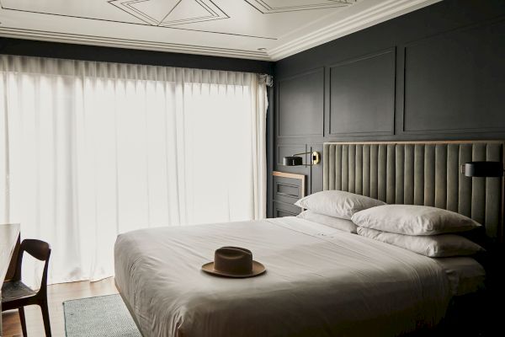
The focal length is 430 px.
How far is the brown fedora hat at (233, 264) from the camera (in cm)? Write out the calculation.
Edge pixels: (201, 266), (266, 271)
Real span ≈ 32.5 cm
Span in pixels = sqrt((266 - 201)^2 + (271 - 266)^2) = 65 px
Depth = focal length * real span / span in pixels = 430 * 32.5 / 65 = 215.0 cm
